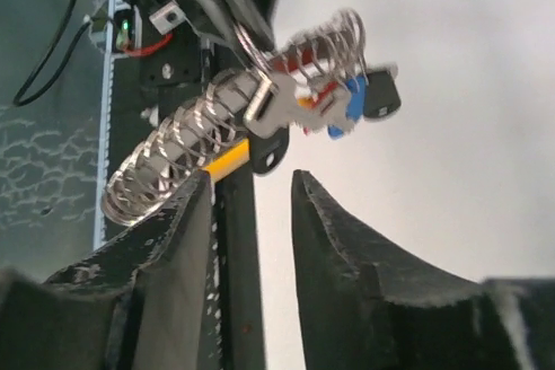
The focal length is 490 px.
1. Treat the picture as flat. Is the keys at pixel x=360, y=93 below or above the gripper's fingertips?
The keys at pixel x=360, y=93 appears above the gripper's fingertips in the picture.
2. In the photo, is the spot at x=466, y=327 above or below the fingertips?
The spot at x=466, y=327 appears below the fingertips in the photo.
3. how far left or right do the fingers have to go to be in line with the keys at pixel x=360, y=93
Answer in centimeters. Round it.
5 centimeters to the right, approximately.
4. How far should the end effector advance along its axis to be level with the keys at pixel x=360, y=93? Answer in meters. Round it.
That'd be 0.07 meters.
